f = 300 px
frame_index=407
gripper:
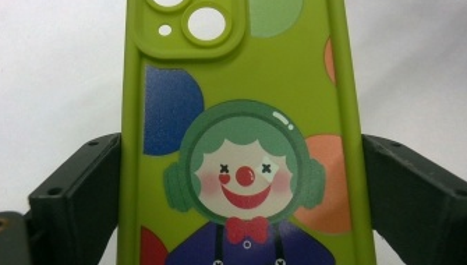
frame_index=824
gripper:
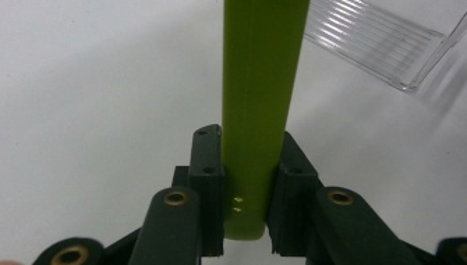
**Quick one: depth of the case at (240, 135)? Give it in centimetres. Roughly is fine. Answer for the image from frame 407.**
around 8 cm

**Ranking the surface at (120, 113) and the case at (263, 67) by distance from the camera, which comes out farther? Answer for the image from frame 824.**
the surface at (120, 113)

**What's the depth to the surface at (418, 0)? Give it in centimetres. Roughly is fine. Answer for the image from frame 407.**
around 26 cm

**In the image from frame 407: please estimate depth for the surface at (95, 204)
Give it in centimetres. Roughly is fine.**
around 7 cm

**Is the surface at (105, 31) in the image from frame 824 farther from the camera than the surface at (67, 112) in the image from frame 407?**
yep

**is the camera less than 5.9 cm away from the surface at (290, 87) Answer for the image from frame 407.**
nope

